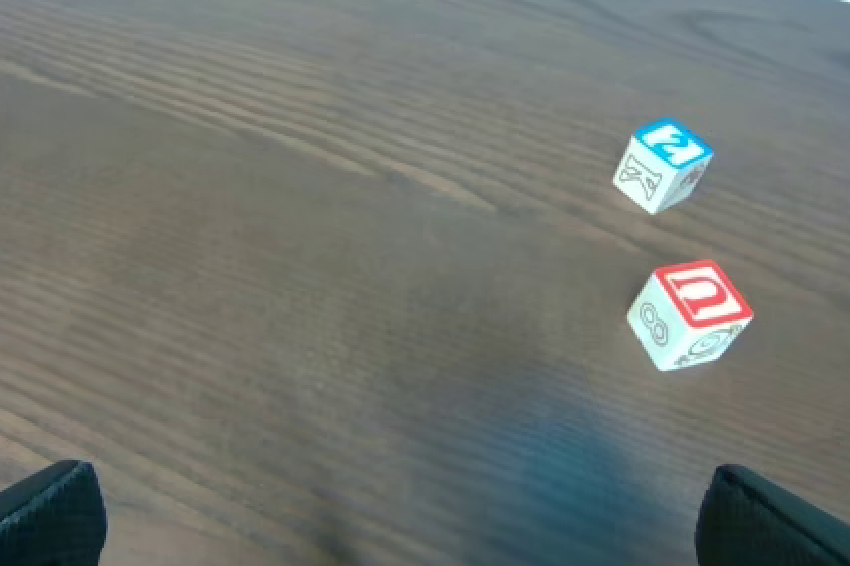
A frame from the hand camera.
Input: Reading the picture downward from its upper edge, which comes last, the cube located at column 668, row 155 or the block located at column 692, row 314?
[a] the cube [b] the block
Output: [b]
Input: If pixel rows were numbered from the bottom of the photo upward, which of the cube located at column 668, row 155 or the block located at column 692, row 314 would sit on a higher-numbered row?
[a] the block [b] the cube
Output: [b]
